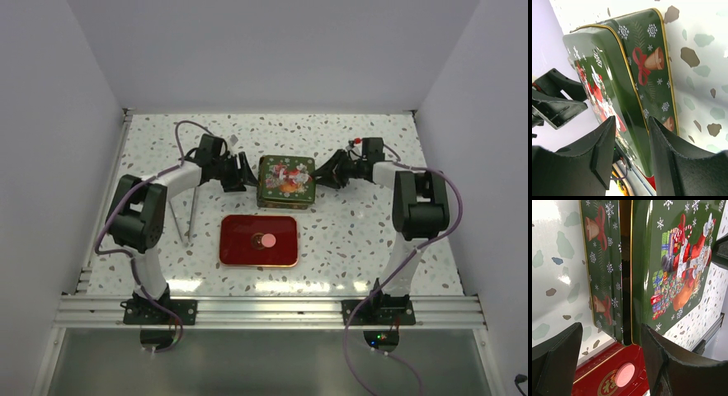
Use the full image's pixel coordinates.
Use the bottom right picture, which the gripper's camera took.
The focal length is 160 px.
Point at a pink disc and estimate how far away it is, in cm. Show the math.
Pixel: (625, 374)
Edges: (616, 385), (632, 364)
Span in the image = sqrt((632 - 616)**2 + (385 - 364)**2) = 26 px
True span ~ 4.5 cm
Distance = focal length * true span / span in the image = 160 * 4.5 / 26 = 27.7 cm
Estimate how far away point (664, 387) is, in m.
0.076
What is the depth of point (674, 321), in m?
0.212
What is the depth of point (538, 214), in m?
0.131
